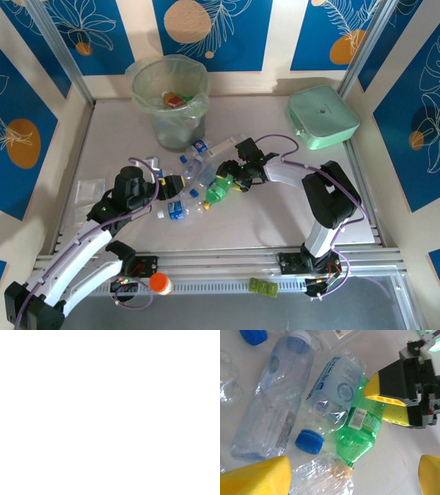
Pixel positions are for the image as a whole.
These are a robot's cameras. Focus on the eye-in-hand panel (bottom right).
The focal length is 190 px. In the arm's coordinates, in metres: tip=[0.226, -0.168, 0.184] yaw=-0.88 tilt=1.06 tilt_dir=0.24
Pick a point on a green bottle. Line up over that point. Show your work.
Green bottle: at (358, 434)
Going straight down, the gripper lands at: (266, 478)
Offset right in the image ~ 0.098 m
Offset up in the image ~ 0.056 m
Image right, in the arm's axes = (cos(yaw), sin(yaw)) = (cos(-0.88), sin(-0.88)) = (0.637, -0.771)
Image up, in the arm's axes = (-sin(yaw), cos(yaw)) = (0.771, 0.637)
Move = offset right * image right + offset up * image up = 0.098 * (0.637, -0.771) + 0.056 * (0.771, 0.637) = (0.106, -0.040) m
New position = tip + move = (0.226, -0.168) + (0.106, -0.040) = (0.332, -0.208) m
Distance to move = sqrt(0.106**2 + (-0.040)**2) = 0.113 m
Already lined up (within 0.02 m)? 0.113 >= 0.02, so no
